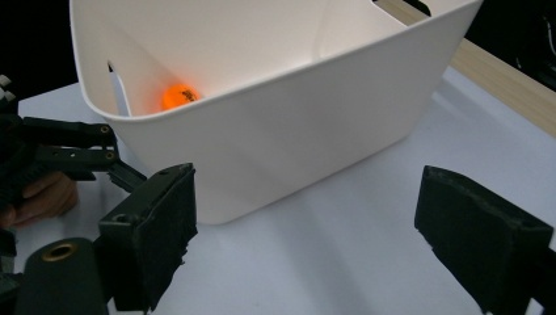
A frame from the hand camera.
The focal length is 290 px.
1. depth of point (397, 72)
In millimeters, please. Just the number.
186
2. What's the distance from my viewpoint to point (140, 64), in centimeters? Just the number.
27
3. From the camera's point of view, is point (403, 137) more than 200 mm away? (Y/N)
Y
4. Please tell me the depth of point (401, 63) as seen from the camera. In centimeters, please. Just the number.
18
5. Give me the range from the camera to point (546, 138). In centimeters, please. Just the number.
29
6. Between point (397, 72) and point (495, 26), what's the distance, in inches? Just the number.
49
